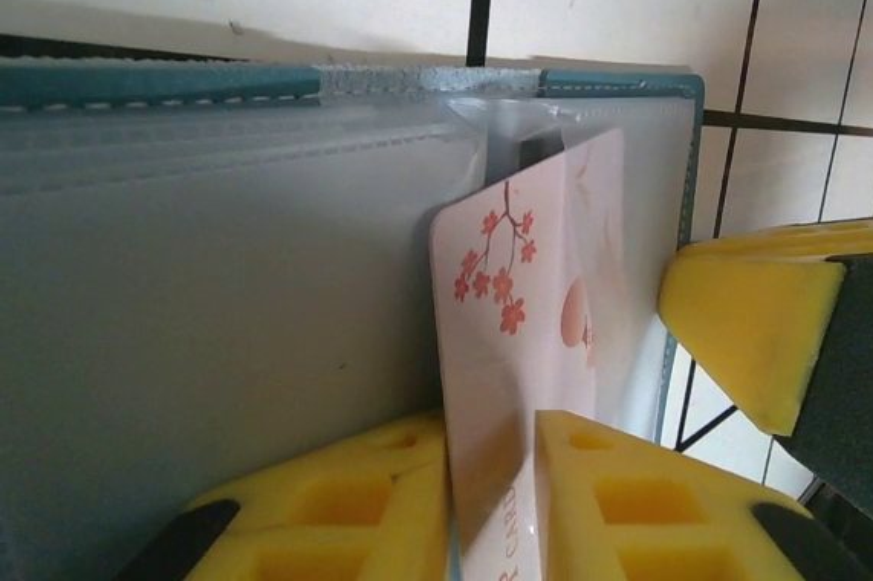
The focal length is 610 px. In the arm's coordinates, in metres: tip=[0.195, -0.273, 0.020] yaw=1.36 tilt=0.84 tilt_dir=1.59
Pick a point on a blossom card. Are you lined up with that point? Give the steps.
Blossom card: pixel (520, 291)
Spot straight below the gripper: (495, 437)
Error right in the picture ~ 0.004 m
Error up in the picture ~ 0.023 m
Picture right, in the arm's axes = (cos(yaw), sin(yaw)) = (cos(1.36), sin(1.36)) = (0.209, 0.978)
Picture up, in the arm's axes = (-sin(yaw), cos(yaw)) = (-0.978, 0.209)
Move = error right * picture right + error up * picture up = 0.004 * (0.209, 0.978) + 0.023 * (-0.978, 0.209) = (-0.022, 0.009) m
Target = tip + move = (0.195, -0.273) + (-0.022, 0.009) = (0.173, -0.264) m
Length of the move = sqrt((-0.022)**2 + 0.009**2) = 0.024 m
Lined up (within 0.02 m)? 0.024 >= 0.02, so no
